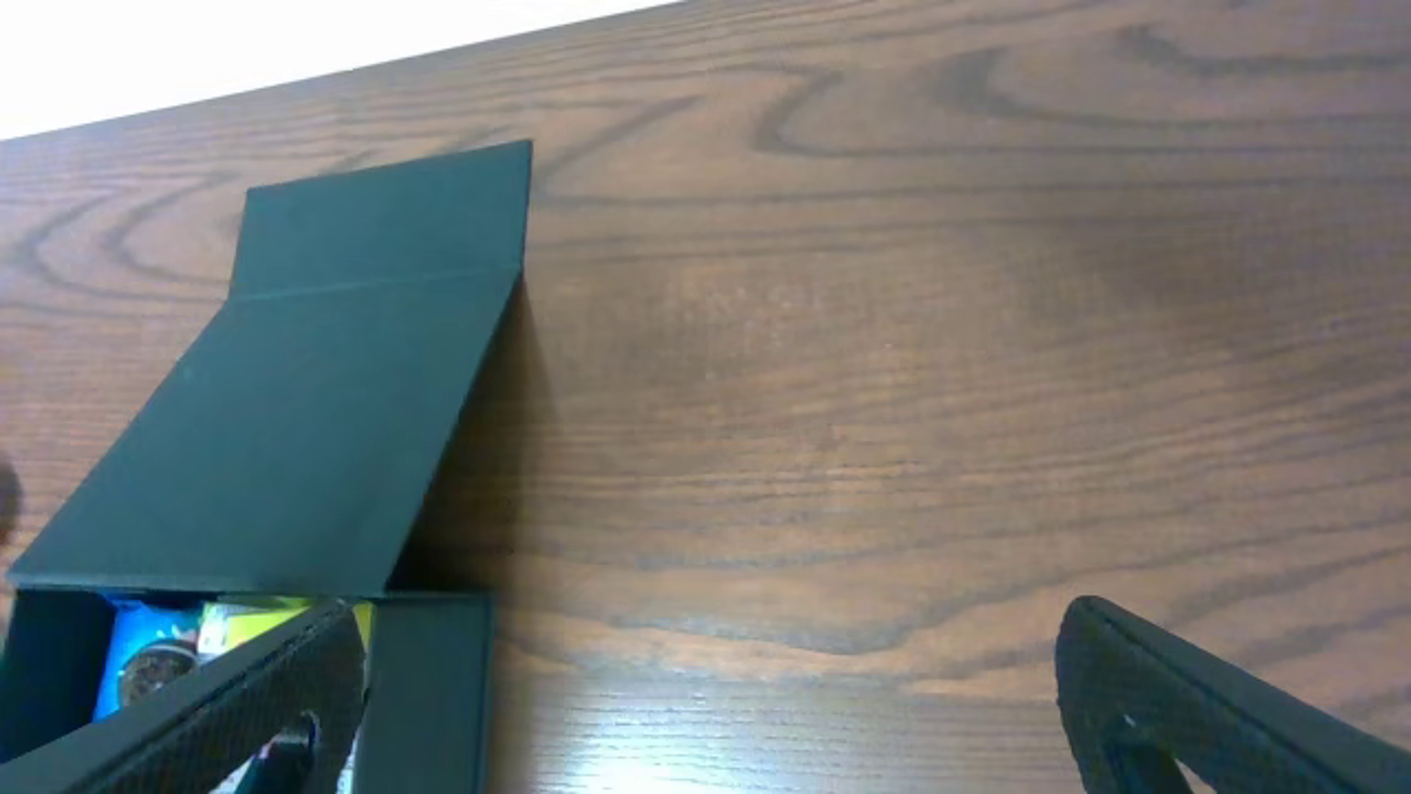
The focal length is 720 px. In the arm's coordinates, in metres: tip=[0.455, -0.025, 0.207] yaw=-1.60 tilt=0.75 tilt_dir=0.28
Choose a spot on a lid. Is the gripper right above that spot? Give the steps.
Lid: at (252, 492)
Going straight down, the gripper lands at: (844, 619)
Error right in the picture ≈ -0.248 m
Error up in the picture ≈ 0.051 m
Picture right, in the arm's axes = (cos(yaw), sin(yaw)) = (cos(-1.60), sin(-1.60)) = (-0.029, -1.000)
Picture up, in the arm's axes = (-sin(yaw), cos(yaw)) = (1.000, -0.029)
Move = error right · picture right + error up · picture up = -0.248 · (-0.029, -1.000) + 0.051 · (1.000, -0.029) = (0.058, 0.247) m
New position = tip + move = (0.455, -0.025) + (0.058, 0.247) = (0.513, 0.222) m
Length of the move = √(0.058² + 0.247²) = 0.254 m
Lined up (within 0.02 m)? 0.254 ≥ 0.02, so no
